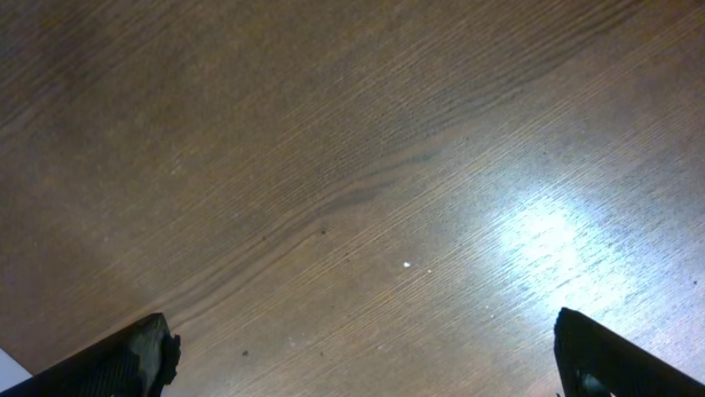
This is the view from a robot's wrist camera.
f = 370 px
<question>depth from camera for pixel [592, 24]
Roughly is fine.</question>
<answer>Around 26 centimetres.</answer>
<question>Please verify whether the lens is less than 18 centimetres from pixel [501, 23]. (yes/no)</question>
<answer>No.</answer>
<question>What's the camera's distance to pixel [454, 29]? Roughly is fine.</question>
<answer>About 25 centimetres.</answer>
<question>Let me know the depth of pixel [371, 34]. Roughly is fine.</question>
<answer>The camera is 25 centimetres from pixel [371, 34].</answer>
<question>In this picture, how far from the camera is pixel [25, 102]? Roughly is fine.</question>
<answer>About 24 centimetres from the camera.</answer>
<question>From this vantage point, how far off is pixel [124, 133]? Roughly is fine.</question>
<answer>Depth: 25 centimetres.</answer>
